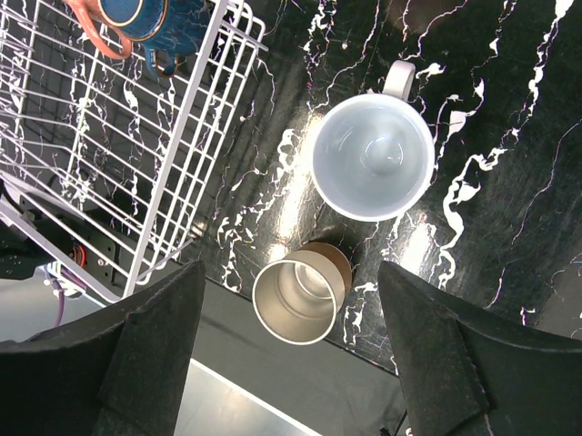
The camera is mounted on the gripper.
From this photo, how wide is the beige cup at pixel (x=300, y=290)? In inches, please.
2.9 in.

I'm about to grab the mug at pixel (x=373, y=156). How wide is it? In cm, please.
8.2 cm.

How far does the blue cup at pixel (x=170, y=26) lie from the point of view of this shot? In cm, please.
30.5 cm.

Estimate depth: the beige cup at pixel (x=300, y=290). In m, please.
0.374 m.

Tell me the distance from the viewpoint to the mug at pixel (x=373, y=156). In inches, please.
12.4 in.

